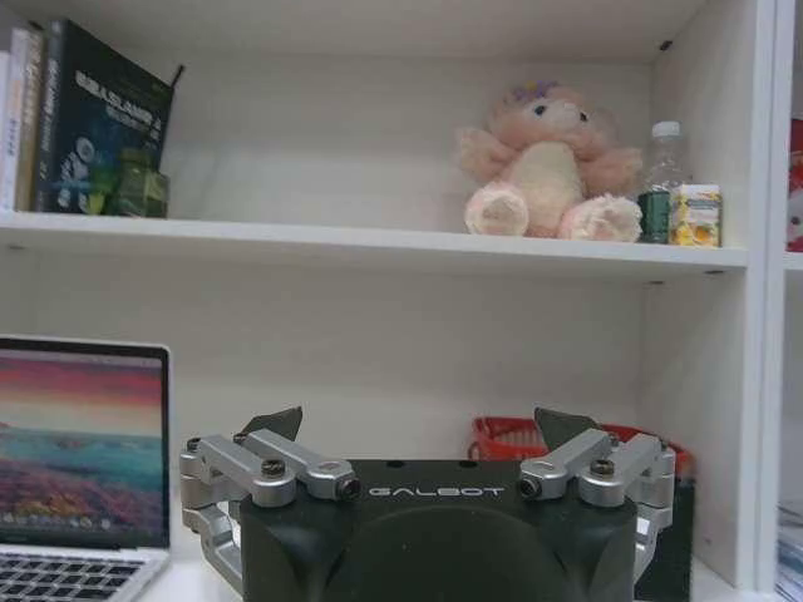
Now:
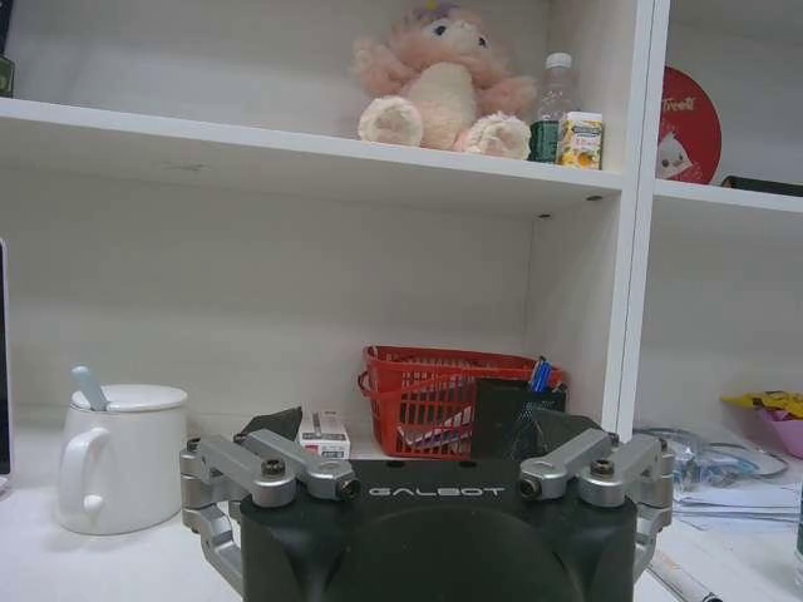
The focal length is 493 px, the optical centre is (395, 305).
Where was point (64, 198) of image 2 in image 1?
[203, 284]
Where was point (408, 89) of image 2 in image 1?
[511, 170]
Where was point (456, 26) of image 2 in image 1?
[556, 106]
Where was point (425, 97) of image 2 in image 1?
[528, 177]
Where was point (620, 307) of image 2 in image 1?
[753, 391]
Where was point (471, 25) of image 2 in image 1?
[571, 104]
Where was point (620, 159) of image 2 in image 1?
[743, 231]
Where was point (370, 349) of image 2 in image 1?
[479, 420]
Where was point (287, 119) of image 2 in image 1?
[394, 201]
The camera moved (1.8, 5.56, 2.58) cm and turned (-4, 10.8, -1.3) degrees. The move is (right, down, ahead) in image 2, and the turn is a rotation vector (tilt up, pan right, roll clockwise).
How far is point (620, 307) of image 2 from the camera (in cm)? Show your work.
Match in image 1: (753, 391)
Lens distortion: small
With the camera's turn undone = (753, 391) rotated by (4, -10.8, 1.3) degrees = (623, 355)
Parallax in y = 355 − 307 = 48 px
Pixels from centre = 355 − 305 = 50 px
Depth = (focal length × move down − pixels from centre × move ahead) ÷ parallax = (493 × 5.56 − 50 × 2.58) ÷ 48 = (2741.08 − 129) ÷ 48 = 2612.08 ÷ 48 = 54.4 cm
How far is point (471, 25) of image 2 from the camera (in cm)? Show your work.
Match in image 1: (571, 104)
Lens distortion: small
With the camera's turn undone = (571, 104) rotated by (4, -10.8, 1.3) degrees = (480, 77)
Parallax in y = 77 − 25 = 52 px
Pixels from centre = 77 − 305 = -228 px
Depth = (focal length × move down − pixels from centre × move ahead) ÷ parallax = (493 × 5.56 − (-228) × 2.58) ÷ 52 = (2741.08 − (-588.24)) ÷ 52 = 3329.32 ÷ 52 = 64.0 cm
